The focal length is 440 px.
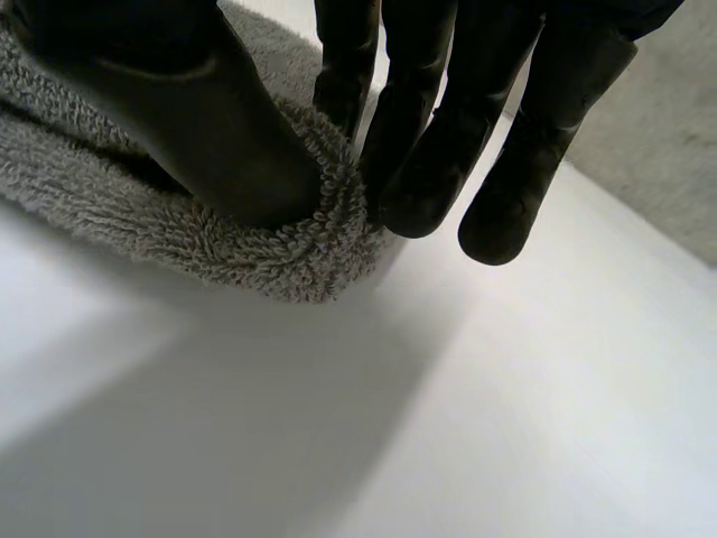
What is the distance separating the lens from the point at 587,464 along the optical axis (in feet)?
0.996

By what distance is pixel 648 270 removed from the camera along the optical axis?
49.1 cm

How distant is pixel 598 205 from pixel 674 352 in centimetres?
22.0

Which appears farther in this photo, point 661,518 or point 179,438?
point 661,518

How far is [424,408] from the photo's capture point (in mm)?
282

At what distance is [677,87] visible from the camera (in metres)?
0.540

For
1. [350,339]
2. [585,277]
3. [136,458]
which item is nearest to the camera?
[136,458]

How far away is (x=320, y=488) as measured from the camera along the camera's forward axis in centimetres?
23.1

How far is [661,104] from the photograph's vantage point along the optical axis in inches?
21.78

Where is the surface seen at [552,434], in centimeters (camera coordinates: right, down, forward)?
(13.8, 11.8, 30.6)

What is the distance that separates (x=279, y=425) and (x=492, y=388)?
155 millimetres

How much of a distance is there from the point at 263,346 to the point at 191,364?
0.042 meters

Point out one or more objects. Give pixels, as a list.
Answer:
- towel (259, 235)

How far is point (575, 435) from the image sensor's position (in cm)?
31.2

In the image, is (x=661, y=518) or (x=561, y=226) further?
(x=561, y=226)

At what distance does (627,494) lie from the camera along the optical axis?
30.4cm

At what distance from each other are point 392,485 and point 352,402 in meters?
0.050

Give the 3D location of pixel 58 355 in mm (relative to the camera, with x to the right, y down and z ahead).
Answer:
(-147, 45, 217)
